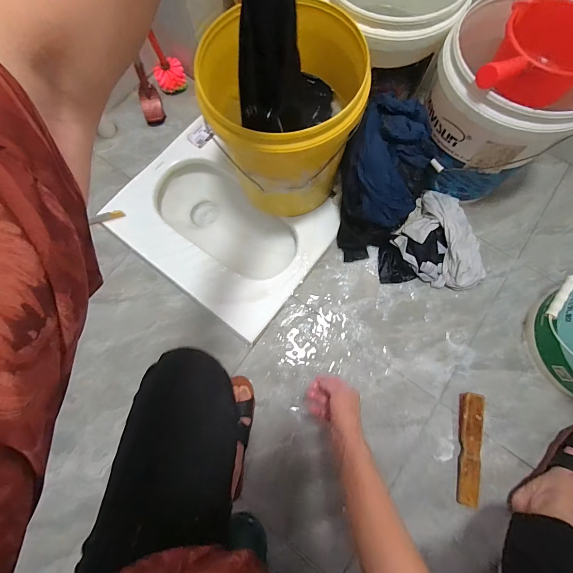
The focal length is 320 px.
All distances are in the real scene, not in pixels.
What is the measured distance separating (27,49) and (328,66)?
27.42 inches

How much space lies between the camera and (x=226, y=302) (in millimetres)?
806

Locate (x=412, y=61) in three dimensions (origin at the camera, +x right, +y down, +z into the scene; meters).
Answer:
(0.265, -0.477, 0.638)

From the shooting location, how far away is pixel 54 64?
12.4 centimetres

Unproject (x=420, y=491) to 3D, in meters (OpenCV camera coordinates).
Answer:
(0.275, 0.415, 0.694)

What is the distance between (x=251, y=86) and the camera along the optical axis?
0.445 m

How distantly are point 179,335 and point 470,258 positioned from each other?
704mm

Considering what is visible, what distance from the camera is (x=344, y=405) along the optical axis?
0.512 metres

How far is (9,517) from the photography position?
119 mm

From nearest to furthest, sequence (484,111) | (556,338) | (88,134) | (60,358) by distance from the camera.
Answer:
(60,358), (88,134), (484,111), (556,338)

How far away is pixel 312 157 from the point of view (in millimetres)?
565

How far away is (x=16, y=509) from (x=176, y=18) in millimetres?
1077

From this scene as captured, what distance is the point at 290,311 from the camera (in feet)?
2.574

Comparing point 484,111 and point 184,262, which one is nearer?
point 484,111

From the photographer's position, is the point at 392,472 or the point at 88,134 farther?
the point at 392,472

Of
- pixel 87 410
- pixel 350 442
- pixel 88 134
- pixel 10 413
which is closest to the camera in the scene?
pixel 10 413

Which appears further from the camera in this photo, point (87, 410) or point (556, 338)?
point (87, 410)

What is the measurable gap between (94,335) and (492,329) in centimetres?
92.0

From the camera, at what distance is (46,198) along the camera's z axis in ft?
0.392

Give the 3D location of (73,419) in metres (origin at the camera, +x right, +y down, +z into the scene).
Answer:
(-0.465, 0.287, 0.734)

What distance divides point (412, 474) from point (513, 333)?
0.387 m

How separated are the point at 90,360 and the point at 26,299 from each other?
2.456 ft

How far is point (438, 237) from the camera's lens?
29.33 inches
